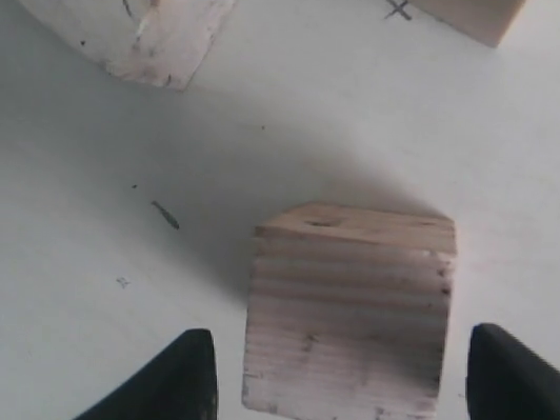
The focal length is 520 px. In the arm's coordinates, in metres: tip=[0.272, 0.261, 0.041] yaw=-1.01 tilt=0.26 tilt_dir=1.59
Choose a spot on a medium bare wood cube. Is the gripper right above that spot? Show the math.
Medium bare wood cube: at (347, 325)
Going straight down, the gripper lands at: (348, 349)
Error right in the picture ~ 0.000 m
Error up in the picture ~ 0.006 m
Picture right, in the arm's axes = (cos(yaw), sin(yaw)) = (cos(-1.01), sin(-1.01)) = (0.532, -0.847)
Picture up, in the arm's axes = (-sin(yaw), cos(yaw)) = (0.847, 0.532)
Move = error right * picture right + error up * picture up = 0.000 * (0.532, -0.847) + 0.006 * (0.847, 0.532) = (0.005, 0.003) m
Goal = tip + move = (0.272, 0.261) + (0.005, 0.003) = (0.277, 0.264) m
Distance to move = sqrt(0.005**2 + 0.003**2) = 0.006 m
Lined up (within 0.02 m)? 0.006 < 0.02, so yes
